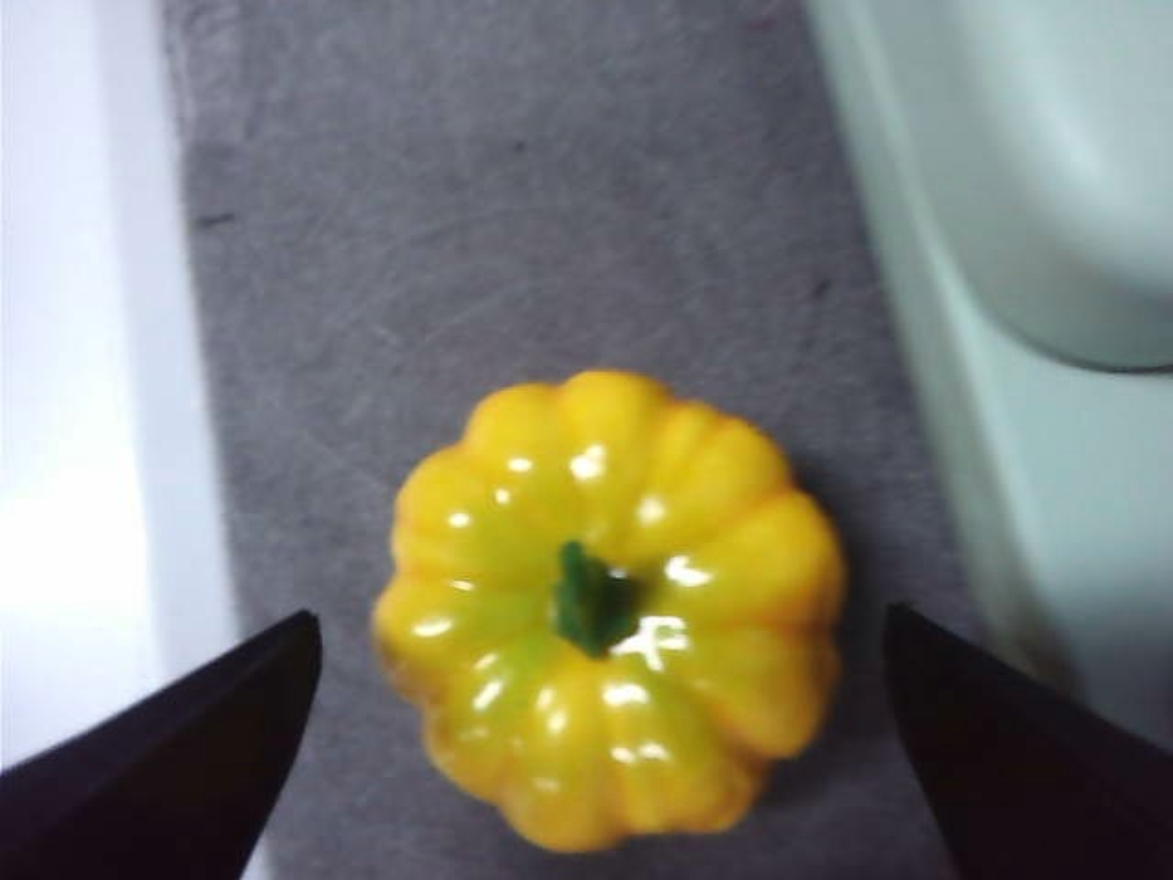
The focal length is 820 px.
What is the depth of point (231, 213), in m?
0.197
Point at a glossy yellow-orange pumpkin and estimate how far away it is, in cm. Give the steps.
Position in the image: (609, 605)
Opposite edges: (455, 780), (764, 436)
Apparent span = sqrt((764 - 455)**2 + (780 - 436)**2) = 462 px
Physical span ~ 7.3 cm
Distance from the camera = focal length * physical span / apparent span = 820 * 7.3 / 462 = 13.0 cm
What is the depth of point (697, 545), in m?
0.126
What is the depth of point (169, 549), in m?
0.184
